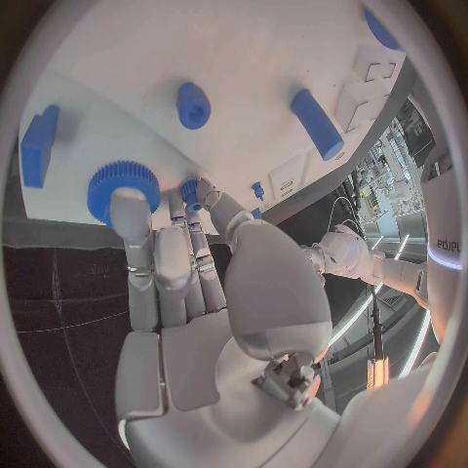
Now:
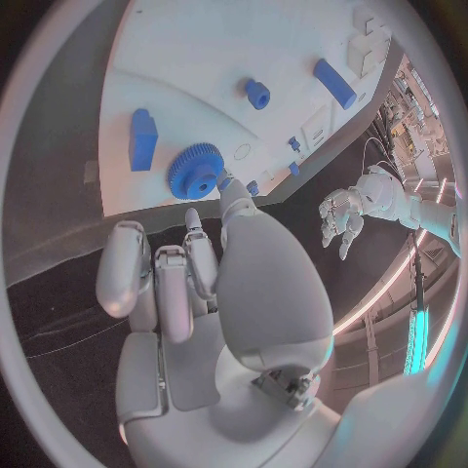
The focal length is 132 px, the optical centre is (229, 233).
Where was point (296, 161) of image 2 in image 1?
[260, 208]
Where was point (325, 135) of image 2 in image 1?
[294, 187]
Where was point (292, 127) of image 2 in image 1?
[258, 171]
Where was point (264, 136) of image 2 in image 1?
[216, 173]
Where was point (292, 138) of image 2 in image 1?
[257, 184]
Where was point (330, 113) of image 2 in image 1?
[303, 165]
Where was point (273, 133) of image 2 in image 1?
[229, 171]
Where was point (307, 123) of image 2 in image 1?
[276, 170]
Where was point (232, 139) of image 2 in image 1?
[173, 167]
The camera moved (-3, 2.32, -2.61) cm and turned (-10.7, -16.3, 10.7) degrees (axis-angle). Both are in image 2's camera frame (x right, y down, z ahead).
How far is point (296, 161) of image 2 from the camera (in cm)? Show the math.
In image 1: (260, 208)
Lens distortion: too large to triangulate
Estimated depth ≈ 28.2 cm
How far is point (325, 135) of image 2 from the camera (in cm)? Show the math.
In image 1: (294, 187)
Lens distortion: too large to triangulate
Estimated depth ≈ 20.2 cm
